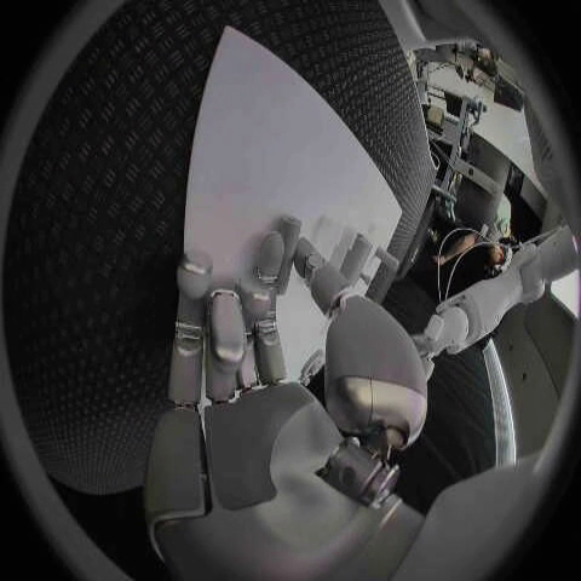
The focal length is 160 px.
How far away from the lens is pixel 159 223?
0.068 m

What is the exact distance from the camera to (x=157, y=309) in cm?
8.7

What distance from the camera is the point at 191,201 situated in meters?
0.070

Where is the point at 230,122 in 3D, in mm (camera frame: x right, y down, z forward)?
(-28, -66, 62)

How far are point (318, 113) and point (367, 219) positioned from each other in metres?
0.140

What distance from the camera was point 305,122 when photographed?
0.085m

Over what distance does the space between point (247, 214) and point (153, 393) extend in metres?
0.155

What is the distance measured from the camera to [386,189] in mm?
194

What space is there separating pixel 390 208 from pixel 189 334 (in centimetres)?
30.8

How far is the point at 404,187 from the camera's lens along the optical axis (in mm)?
251

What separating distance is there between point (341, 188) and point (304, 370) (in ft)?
0.935

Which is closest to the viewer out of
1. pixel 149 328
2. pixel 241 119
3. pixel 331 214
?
pixel 241 119

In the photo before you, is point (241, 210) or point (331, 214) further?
point (331, 214)

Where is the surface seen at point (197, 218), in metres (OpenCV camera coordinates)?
(-0.048, -0.030, 0.076)

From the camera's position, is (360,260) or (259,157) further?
(360,260)

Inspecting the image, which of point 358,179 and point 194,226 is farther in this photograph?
point 358,179

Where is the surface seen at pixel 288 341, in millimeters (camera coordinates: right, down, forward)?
(3, 59, 219)

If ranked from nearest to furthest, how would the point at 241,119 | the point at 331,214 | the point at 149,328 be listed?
the point at 241,119, the point at 149,328, the point at 331,214

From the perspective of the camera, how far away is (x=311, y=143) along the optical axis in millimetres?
96

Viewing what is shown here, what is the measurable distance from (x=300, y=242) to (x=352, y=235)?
0.313 ft

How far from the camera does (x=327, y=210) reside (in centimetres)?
13.8

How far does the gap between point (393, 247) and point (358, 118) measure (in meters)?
0.353

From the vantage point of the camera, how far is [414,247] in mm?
1086
